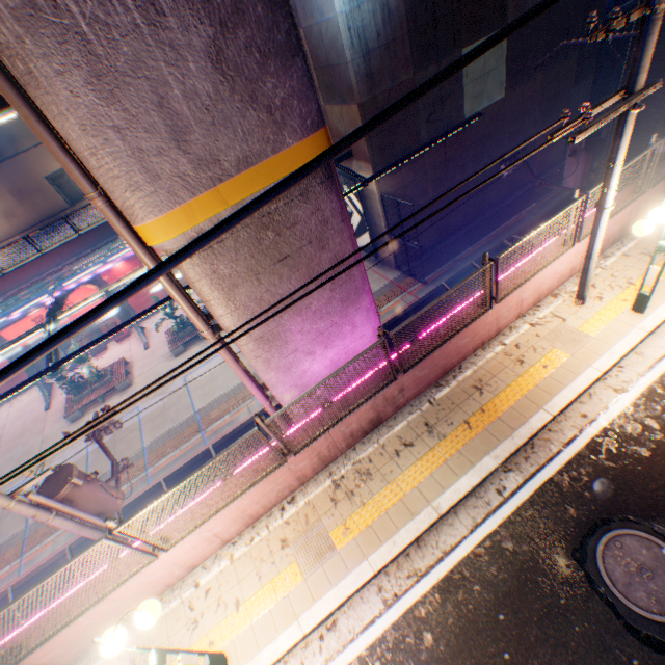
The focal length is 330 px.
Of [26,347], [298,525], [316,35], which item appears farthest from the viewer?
[26,347]

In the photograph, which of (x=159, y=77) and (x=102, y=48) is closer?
(x=102, y=48)

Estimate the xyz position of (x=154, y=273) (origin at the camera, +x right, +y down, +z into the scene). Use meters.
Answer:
(-0.61, -0.20, 1.13)

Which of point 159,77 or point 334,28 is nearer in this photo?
point 159,77

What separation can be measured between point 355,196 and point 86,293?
1963 centimetres

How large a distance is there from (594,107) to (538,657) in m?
7.54

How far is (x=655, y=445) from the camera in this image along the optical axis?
548 centimetres

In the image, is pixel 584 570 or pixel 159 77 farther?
pixel 584 570

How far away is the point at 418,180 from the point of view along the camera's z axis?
18.2m

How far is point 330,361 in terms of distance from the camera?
771 centimetres

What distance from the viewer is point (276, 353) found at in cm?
680

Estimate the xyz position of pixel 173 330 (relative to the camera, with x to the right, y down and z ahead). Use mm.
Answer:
(-10381, -101, 21641)

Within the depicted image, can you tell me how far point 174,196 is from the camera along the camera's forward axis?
14.8 ft

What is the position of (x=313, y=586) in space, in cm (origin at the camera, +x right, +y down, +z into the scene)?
(-31, 415, 543)

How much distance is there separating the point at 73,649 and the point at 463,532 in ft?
22.3

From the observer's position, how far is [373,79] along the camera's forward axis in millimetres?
14398

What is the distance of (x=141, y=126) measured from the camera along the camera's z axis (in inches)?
156

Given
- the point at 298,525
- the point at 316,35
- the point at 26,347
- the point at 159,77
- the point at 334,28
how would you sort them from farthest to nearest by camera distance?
the point at 26,347 → the point at 316,35 → the point at 334,28 → the point at 298,525 → the point at 159,77

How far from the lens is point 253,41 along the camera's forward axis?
411 cm

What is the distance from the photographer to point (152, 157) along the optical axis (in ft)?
13.7

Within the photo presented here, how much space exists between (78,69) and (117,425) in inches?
370

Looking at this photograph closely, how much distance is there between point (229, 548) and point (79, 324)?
665 centimetres

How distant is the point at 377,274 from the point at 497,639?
713 inches
